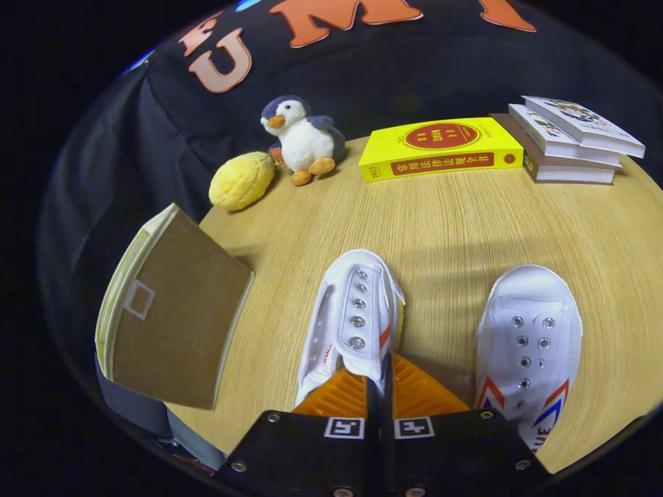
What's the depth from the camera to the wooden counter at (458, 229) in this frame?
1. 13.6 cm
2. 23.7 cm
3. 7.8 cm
2
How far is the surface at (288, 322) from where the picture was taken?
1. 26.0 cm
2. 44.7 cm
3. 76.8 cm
1
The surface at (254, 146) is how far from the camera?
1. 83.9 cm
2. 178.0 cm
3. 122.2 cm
1
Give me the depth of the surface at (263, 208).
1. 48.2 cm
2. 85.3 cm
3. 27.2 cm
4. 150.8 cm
1
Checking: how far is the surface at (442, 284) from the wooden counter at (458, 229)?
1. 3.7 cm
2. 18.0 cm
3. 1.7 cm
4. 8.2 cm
4
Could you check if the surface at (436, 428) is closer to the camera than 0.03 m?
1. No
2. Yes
1
